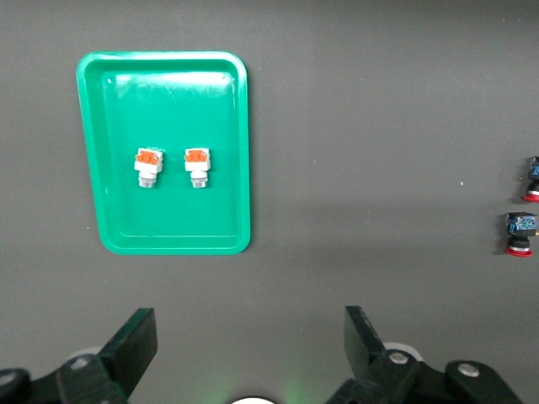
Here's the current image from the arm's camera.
Am I right that the green tray is wider than 14 cm? Write 1 for yes and 0 for no.
1

Find the depth of the green tray. Answer in cm.
53.8 cm

